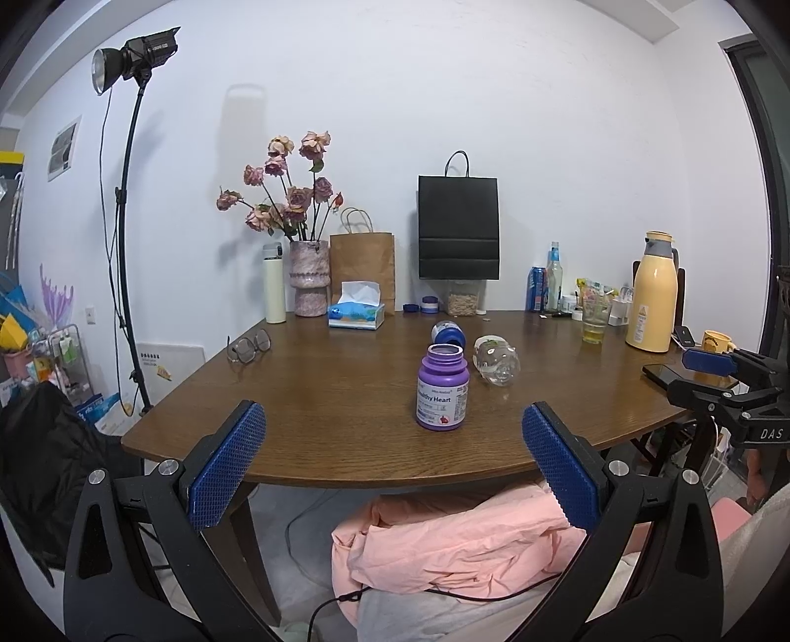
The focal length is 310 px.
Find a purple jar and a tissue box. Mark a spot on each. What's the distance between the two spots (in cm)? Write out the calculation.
Purple jar: pixel (443, 378), depth ≈ 34.2 cm
Tissue box: pixel (338, 319), depth ≈ 80.3 cm
Gap across the image ≈ 20.9 cm
Depth gap = 80.3 - 34.2 = 46.1 cm
Total distance = √(gap across the image² + depth gap²) = √(20.9² + 46.1²) = 50.6 cm
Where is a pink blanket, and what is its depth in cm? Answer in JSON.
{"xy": [415, 542], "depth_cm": 26.1}
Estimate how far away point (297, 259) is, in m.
0.884
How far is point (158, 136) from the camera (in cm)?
82.9
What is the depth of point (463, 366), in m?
0.348
